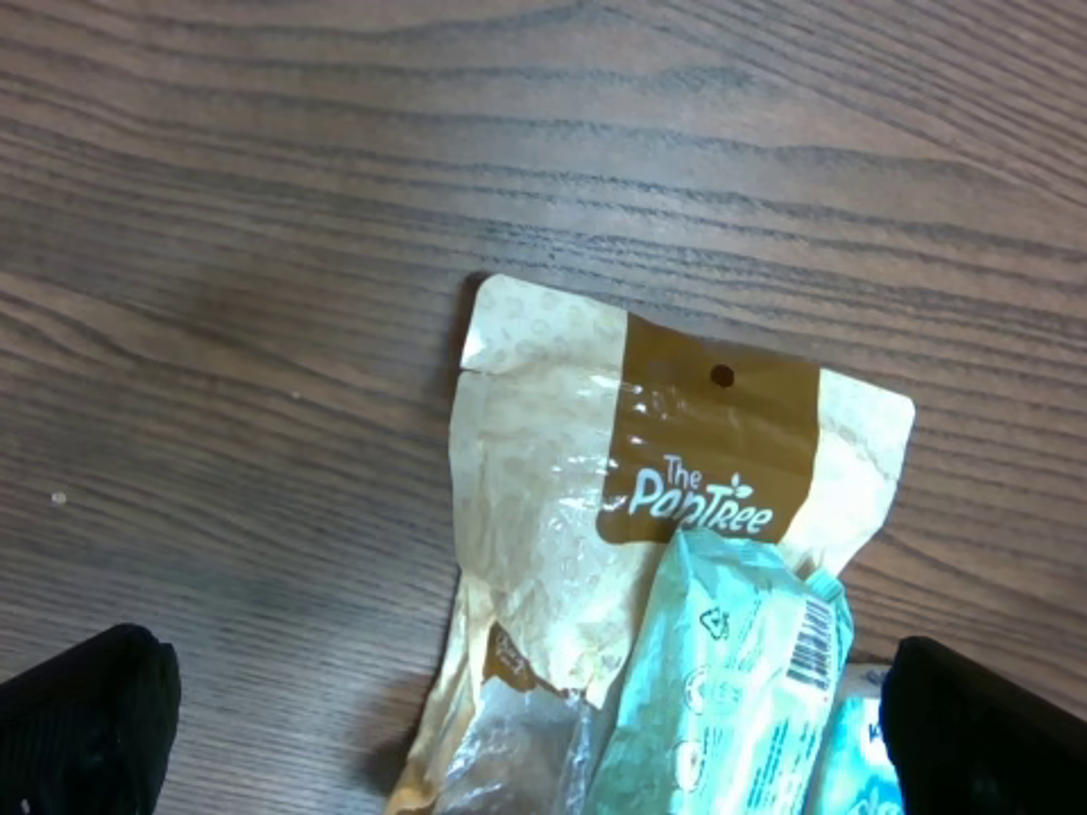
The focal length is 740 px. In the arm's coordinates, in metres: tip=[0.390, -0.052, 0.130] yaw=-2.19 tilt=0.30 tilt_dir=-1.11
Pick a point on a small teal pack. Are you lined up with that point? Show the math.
Small teal pack: at (743, 644)
Where the gripper would land: (462, 458)
Offset right in the image ~ 0.075 m
Offset up in the image ~ -0.048 m
Image right, in the arm's axes = (cos(yaw), sin(yaw)) = (cos(-2.19), sin(-2.19)) = (-0.580, -0.814)
Image up, in the arm's axes = (-sin(yaw), cos(yaw)) = (0.814, -0.580)
Move = offset right * image right + offset up * image up = 0.075 * (-0.580, -0.814) + (-0.048) * (0.814, -0.580) = (-0.083, -0.033) m
New position = tip + move = (0.390, -0.052) + (-0.083, -0.033) = (0.307, -0.085) m
Length of the move = sqrt((-0.083)**2 + (-0.033)**2) = 0.089 m
Lined up (within 0.02 m)? 0.089 >= 0.02, so no
